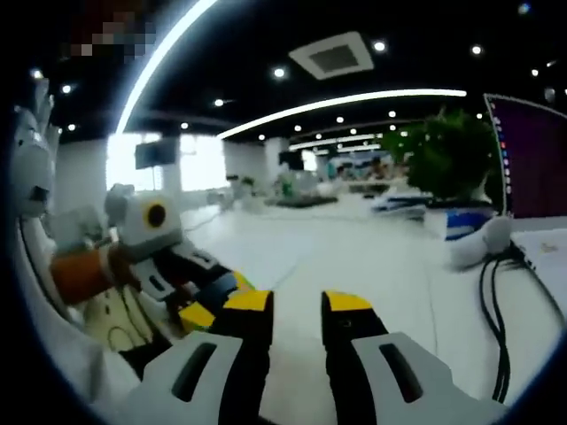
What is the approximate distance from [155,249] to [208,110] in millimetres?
4725

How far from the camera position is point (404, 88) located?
292.7cm

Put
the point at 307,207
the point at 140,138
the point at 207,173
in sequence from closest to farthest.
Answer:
the point at 307,207, the point at 140,138, the point at 207,173

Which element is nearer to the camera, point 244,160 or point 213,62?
point 213,62

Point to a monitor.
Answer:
[532, 159]

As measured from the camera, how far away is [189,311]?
11.0 centimetres

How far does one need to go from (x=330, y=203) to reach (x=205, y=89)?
363.0 centimetres

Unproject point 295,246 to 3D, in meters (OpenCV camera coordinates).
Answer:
(0.004, 0.074, 0.343)

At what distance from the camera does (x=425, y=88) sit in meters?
2.668

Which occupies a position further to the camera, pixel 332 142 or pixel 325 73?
pixel 332 142

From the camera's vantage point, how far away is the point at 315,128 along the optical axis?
16.999 feet

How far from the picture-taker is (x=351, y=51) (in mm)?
1885

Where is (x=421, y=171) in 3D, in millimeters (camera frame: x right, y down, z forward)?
(263, -73, 319)

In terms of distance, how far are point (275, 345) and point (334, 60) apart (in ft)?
10.229

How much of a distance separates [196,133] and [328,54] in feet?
12.995

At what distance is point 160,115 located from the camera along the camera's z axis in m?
3.006

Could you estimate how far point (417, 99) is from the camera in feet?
11.237

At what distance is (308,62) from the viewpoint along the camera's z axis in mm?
2223

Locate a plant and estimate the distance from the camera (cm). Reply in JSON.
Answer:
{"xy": [452, 155], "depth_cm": 25.9}
